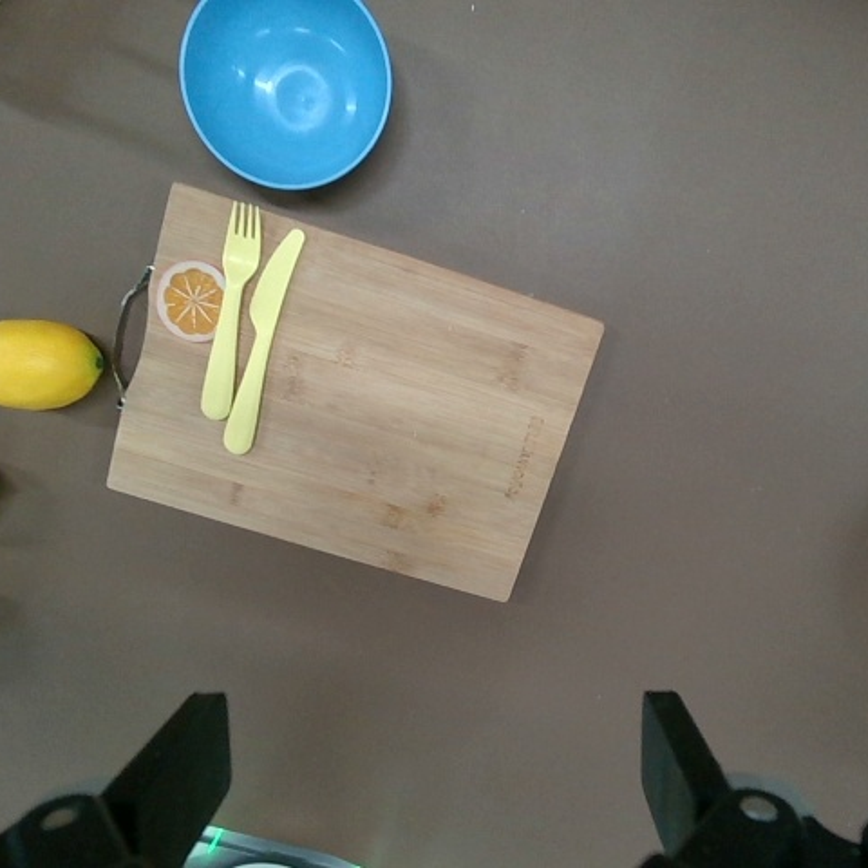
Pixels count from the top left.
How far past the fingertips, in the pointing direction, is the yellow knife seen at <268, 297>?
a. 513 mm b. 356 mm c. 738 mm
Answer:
b
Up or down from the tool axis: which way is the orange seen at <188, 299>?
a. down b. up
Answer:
b
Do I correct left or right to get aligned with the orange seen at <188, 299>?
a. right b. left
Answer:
b
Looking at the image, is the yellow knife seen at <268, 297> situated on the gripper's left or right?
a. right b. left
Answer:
b
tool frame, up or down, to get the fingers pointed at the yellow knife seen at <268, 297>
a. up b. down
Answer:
a
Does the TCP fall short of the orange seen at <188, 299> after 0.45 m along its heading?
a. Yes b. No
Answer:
b
